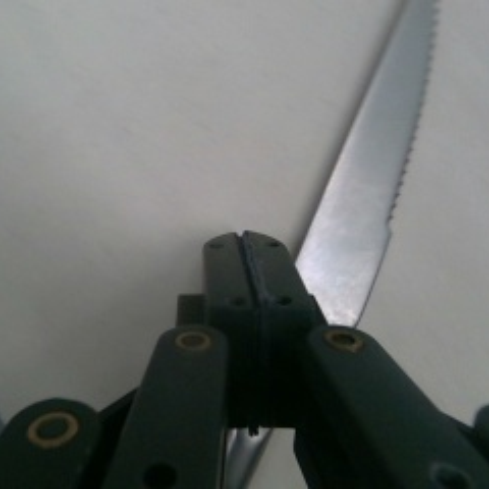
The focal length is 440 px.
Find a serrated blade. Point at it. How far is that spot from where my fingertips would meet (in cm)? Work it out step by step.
Where the fingertips would meet: at (234, 269), depth ≈ 11.2 cm
Serrated blade: at (345, 245), depth ≈ 11.4 cm
Ahead = object depth − fingertip depth = 11.4 − 11.2 = 0.2 cm
Right of the fingertips ≈ 2.9 cm
Down from the fingertips ≈ -0.6 cm
Total distance = √(ahead² + right² + down²) = √(0.2² + 2.9² + (-0.6)²) = 3.0 cm
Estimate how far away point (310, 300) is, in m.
0.075
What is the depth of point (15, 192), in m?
0.111
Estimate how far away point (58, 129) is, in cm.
11.2
